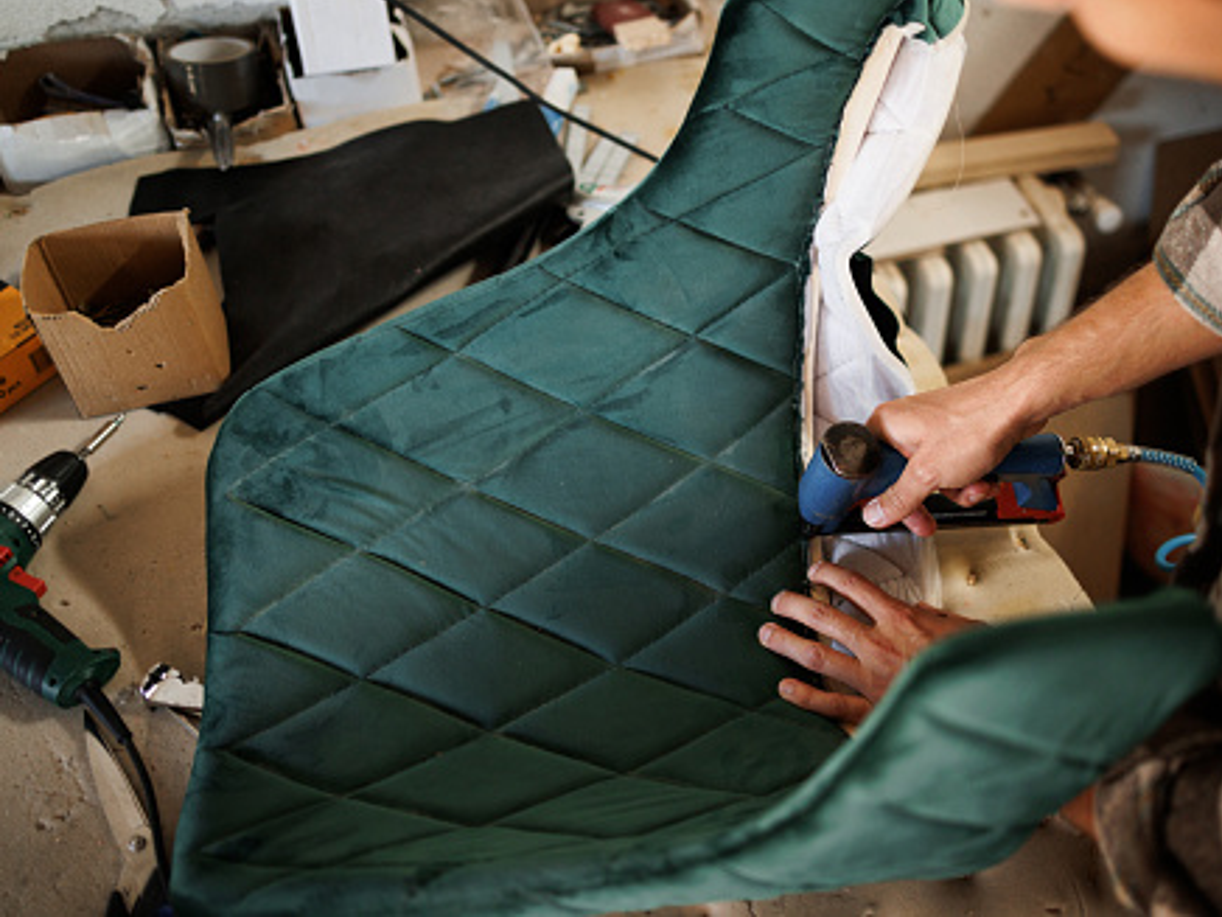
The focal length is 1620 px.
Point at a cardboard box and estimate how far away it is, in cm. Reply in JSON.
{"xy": [127, 312], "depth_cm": 143.2}
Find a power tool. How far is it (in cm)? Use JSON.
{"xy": [1010, 503], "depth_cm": 127.7}
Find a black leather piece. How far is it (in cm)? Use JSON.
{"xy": [360, 231], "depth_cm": 151.0}
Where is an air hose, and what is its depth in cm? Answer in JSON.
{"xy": [1133, 455], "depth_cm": 130.0}
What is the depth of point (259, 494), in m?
1.208
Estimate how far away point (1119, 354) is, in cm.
121.1
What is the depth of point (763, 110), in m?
1.325
